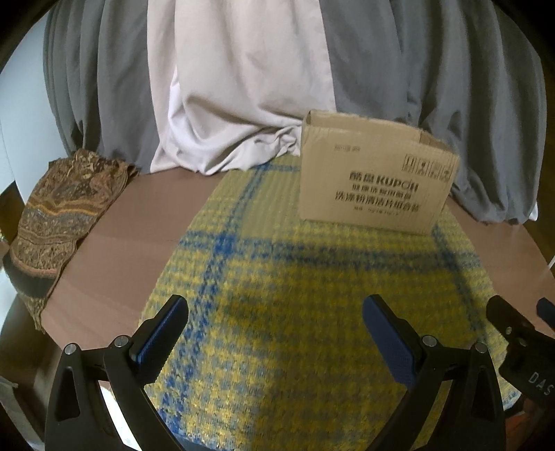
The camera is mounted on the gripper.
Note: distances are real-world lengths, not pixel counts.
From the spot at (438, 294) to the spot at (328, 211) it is 20.6 cm.
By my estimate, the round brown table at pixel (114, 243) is 32.7 cm from the camera.
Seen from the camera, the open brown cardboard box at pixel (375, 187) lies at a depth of 26.9 cm.
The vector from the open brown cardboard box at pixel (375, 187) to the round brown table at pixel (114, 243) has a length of 45.9 cm.
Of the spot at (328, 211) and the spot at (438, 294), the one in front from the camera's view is the spot at (438, 294).
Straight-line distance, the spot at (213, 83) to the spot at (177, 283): 38.7 cm.
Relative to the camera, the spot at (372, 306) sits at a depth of 9.5 cm.
